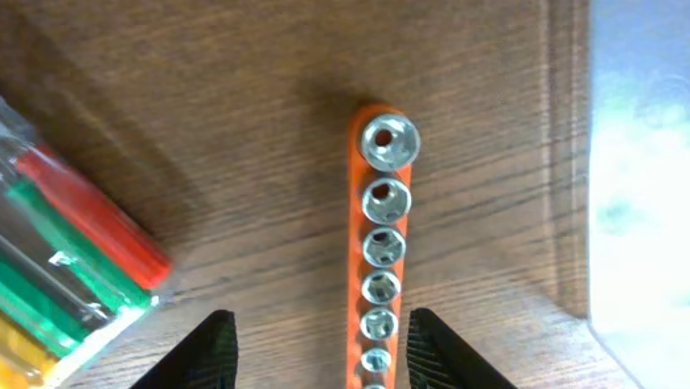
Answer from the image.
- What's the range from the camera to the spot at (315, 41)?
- 0.127 meters.
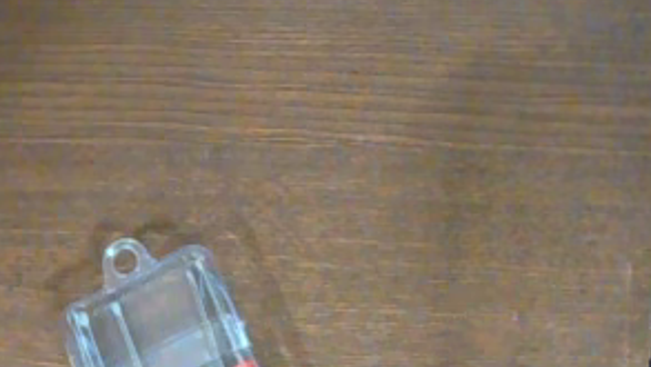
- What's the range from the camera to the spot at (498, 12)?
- 0.353 meters.
